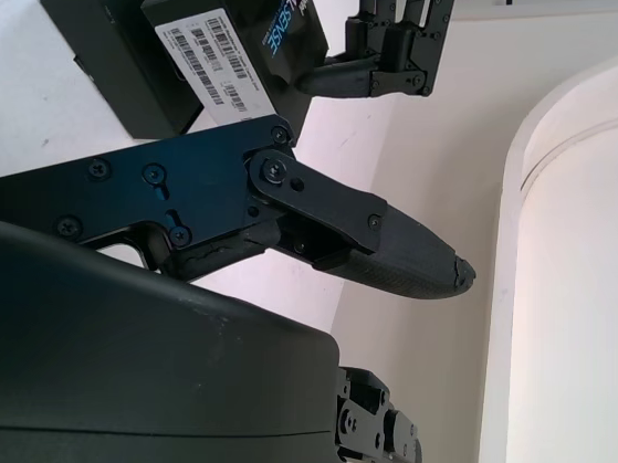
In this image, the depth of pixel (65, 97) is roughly 22.0 cm.
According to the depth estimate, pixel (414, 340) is 97.0 cm from the camera.
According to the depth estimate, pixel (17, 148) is 20.1 cm from the camera.
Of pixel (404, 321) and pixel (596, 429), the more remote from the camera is pixel (404, 321).
